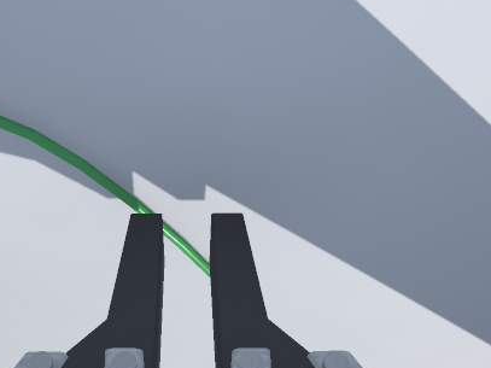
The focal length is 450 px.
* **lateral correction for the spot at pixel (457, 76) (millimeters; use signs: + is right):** +63
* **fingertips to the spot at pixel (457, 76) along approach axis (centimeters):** 1.3
